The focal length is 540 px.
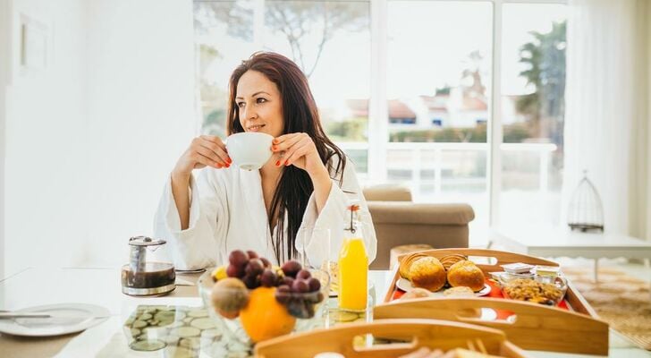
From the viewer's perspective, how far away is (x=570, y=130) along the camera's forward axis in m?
4.65

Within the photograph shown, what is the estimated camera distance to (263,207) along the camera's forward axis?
1542mm

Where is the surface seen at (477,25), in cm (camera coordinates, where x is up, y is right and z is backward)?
(137, 136, -479)

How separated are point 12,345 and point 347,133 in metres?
4.11

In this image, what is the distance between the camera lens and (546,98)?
488cm

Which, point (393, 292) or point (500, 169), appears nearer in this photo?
point (393, 292)

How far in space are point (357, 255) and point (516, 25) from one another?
4.43 meters

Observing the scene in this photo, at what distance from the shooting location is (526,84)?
4859 millimetres

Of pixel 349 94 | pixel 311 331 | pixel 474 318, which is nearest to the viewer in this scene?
pixel 311 331

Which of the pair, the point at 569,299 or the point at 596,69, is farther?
the point at 596,69

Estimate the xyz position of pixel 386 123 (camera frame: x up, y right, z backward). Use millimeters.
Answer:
(500, 548, -4785)

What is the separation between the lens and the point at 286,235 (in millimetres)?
1498

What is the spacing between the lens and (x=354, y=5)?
15.5 ft

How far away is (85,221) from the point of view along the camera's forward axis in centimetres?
430

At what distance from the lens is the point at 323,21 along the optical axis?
4.70 m

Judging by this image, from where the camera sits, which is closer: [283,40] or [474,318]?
[474,318]

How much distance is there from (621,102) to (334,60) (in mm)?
2504

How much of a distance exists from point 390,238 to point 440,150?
229 cm

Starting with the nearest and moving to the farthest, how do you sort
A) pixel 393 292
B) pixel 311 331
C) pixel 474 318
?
pixel 311 331 < pixel 474 318 < pixel 393 292

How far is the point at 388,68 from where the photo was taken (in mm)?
4777

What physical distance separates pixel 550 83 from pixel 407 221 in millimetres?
2763

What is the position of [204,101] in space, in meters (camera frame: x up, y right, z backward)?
(0.67, -1.05, -4.64)

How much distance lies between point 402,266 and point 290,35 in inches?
152
